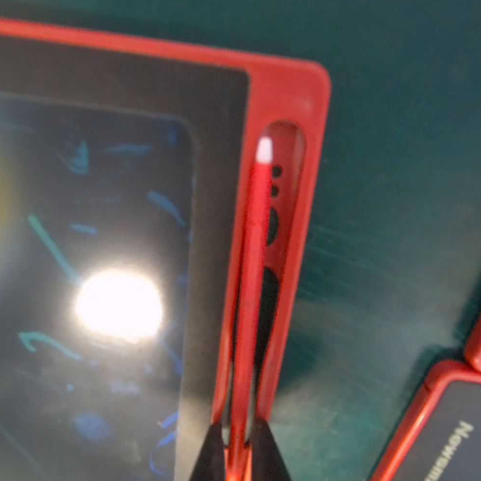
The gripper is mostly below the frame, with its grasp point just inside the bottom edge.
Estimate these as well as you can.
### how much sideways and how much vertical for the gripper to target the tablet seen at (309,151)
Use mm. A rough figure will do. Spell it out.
right by eleven millimetres and up by seventy-seven millimetres

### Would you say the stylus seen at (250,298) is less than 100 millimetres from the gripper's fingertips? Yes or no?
yes

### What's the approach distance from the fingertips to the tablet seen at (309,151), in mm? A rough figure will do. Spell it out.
seven millimetres

